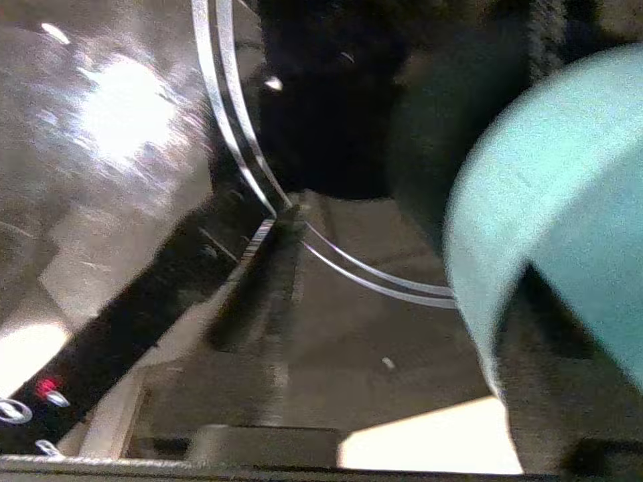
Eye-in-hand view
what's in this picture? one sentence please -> it's a close-up of a dark, shiny surface with pale curved double lines on it, bright glare at the upper left and a rounded teal object on the right.
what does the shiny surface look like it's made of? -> it looks like glass or some other glossy, reflective material.
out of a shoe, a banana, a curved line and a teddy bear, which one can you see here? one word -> line
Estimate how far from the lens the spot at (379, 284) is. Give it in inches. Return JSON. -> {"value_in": 6.3}
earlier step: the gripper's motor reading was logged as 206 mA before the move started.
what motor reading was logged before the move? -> 206 mA
